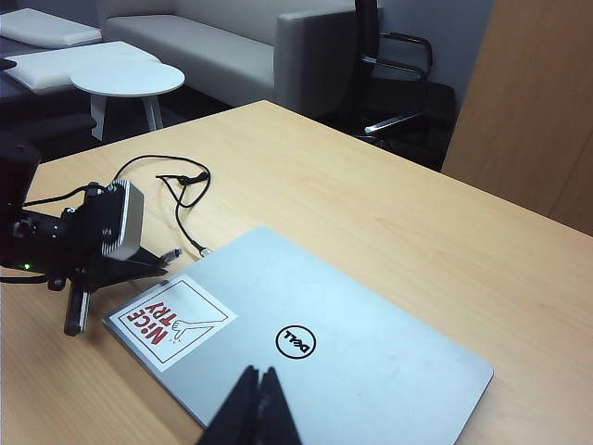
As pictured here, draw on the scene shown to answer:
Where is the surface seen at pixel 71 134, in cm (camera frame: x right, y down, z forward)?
(-96.2, -36.0, 177.1)

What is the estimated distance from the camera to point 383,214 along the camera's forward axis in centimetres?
65.6

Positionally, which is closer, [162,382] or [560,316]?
[162,382]

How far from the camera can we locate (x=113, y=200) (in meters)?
0.374

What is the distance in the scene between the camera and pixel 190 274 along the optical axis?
48.0 centimetres

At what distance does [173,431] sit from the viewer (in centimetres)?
35.7

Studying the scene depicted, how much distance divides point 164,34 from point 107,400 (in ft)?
9.032

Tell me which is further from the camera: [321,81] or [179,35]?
[179,35]

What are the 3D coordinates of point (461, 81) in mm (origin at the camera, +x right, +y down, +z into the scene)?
(872, -763, 2308)

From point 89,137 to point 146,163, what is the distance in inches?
56.25

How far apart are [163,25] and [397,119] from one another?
186.3 cm

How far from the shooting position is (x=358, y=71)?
6.579ft

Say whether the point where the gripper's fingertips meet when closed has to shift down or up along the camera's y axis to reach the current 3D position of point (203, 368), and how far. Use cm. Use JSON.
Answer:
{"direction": "down", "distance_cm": 9.7}

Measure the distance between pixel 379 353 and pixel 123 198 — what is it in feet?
0.918

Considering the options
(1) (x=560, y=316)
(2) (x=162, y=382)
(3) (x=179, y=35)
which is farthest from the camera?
(3) (x=179, y=35)

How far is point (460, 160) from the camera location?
6.522 ft

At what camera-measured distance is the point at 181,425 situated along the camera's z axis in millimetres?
361

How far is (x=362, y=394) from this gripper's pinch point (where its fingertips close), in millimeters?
313

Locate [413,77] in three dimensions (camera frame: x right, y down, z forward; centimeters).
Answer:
(63.0, -80.9, 238.2)

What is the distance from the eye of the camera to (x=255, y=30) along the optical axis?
2753 millimetres

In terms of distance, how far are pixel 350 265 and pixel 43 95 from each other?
201.6 centimetres

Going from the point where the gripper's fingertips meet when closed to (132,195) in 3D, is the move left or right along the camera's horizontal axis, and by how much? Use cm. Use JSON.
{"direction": "left", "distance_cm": 14.3}

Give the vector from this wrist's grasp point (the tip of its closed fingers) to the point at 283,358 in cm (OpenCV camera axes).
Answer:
(-0.8, 9.3, 30.6)

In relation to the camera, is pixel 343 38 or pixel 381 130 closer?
pixel 381 130

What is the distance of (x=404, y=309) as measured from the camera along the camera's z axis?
0.496 metres

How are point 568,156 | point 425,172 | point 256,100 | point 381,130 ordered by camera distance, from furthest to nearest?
point 256,100, point 381,130, point 568,156, point 425,172

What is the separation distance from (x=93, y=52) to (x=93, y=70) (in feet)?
1.064
